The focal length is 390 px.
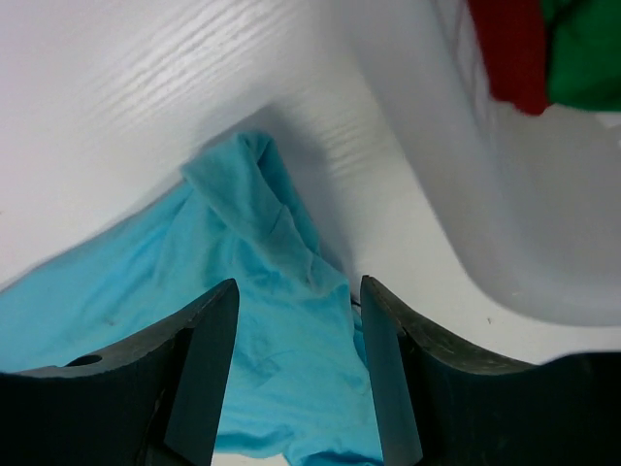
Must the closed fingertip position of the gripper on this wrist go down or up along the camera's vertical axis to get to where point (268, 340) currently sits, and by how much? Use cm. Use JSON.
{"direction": "down", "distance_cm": 5.8}

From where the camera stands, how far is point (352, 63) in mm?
166

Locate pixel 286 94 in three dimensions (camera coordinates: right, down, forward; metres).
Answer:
(-0.012, -0.066, 0.178)

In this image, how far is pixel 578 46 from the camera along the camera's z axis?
0.466 ft

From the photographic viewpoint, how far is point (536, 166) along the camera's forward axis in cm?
18.4

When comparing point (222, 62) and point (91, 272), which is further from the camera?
point (91, 272)

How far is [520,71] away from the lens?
0.153 m

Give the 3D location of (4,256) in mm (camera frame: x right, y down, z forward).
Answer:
(-226, 15, 278)

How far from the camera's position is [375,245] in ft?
0.744

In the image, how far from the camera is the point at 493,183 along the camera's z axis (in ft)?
0.631

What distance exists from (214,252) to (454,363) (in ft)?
0.594

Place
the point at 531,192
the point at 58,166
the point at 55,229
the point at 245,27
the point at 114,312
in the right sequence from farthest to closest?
the point at 114,312 → the point at 55,229 → the point at 58,166 → the point at 531,192 → the point at 245,27

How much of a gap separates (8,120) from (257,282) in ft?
0.531

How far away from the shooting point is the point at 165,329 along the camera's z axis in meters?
0.093

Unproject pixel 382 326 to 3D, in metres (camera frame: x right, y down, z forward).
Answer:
(0.018, 0.023, 0.098)

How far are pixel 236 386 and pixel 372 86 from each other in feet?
0.921

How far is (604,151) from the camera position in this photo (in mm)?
175

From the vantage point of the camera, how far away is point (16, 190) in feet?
0.776

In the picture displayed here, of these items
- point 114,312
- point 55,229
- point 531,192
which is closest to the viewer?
point 531,192

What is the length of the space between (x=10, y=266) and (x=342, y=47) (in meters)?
0.289

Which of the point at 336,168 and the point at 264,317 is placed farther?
the point at 264,317

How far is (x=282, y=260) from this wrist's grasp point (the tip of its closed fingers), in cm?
5.2

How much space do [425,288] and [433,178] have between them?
80mm

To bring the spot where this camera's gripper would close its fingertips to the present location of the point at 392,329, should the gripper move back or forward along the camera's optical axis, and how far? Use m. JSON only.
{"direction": "back", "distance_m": 0.058}

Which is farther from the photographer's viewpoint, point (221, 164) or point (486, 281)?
point (486, 281)

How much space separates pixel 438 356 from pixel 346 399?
0.950 ft

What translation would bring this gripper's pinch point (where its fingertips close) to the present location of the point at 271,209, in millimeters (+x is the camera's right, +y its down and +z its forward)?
(-15, -32, 42)
